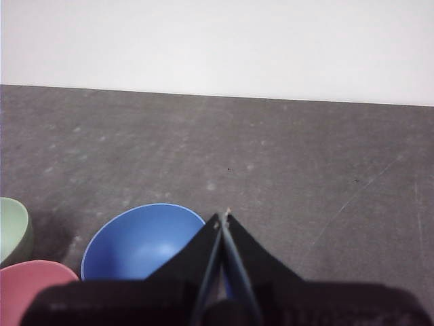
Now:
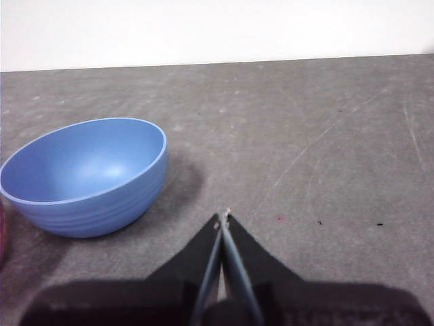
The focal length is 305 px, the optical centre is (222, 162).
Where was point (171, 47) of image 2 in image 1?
[201, 79]
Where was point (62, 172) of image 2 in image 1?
[122, 248]
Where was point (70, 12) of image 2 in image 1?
[106, 40]
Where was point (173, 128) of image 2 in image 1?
[207, 187]
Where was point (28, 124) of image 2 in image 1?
[75, 166]
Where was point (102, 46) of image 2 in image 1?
[135, 72]
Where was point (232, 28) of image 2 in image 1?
[260, 67]
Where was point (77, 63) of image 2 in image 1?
[110, 85]
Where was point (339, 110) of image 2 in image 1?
[356, 180]
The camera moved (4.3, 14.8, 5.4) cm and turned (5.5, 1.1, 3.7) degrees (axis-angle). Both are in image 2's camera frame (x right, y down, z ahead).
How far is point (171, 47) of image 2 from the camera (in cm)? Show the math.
Match in image 1: (201, 79)
Lens distortion: small
With the camera's turn undone = (201, 79) rotated by (-5.5, -1.1, -3.7) degrees = (191, 111)
Disparity in y = 111 - 47 = 64 px
Pixels from centre = 111 - 162 = -51 px
Depth = (focal length × move down - pixels from centre × move ahead) / disparity = (305 × 14.8 - (-51) × 5.4) / 64 = (4514 - (-275.4)) / 64 = 4789.4 / 64 = 74.8 cm
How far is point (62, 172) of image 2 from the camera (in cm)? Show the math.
Match in image 1: (122, 248)
Lens distortion: small
With the camera's turn undone = (122, 248) rotated by (-5.5, -1.1, -3.7) degrees = (119, 288)
Disparity in y = 288 - 172 = 116 px
Pixels from centre = 288 - 162 = 126 px
Depth = (focal length × move down - pixels from centre × move ahead) / disparity = (305 × 14.8 - 126 × 5.4) / 116 = (4514 - 680.4) / 116 = 3833.6 / 116 = 33.0 cm
